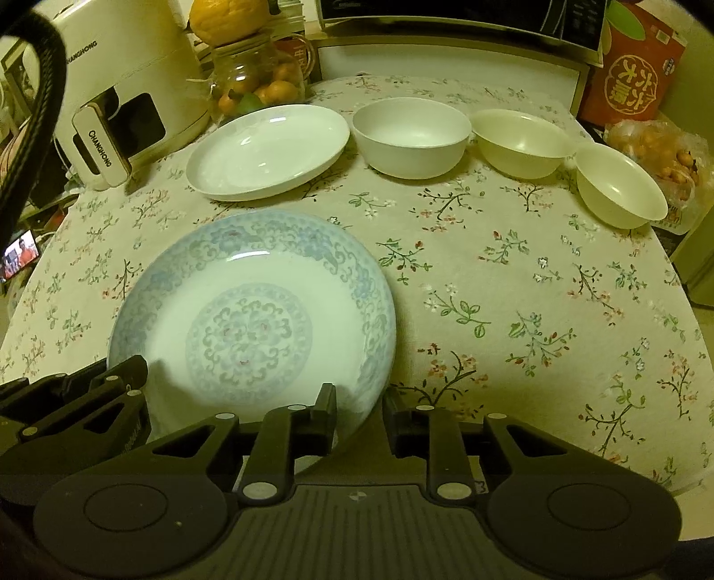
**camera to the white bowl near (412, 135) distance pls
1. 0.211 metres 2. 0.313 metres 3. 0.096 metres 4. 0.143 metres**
2

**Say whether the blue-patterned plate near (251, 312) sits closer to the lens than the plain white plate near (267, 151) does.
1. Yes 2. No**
1

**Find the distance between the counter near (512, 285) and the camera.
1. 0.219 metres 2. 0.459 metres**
1

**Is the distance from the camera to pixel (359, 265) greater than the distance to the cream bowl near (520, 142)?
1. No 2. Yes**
1

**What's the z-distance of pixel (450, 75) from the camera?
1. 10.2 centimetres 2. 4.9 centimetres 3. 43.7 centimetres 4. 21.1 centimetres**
3

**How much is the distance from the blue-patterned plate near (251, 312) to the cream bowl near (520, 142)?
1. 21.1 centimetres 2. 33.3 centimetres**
2

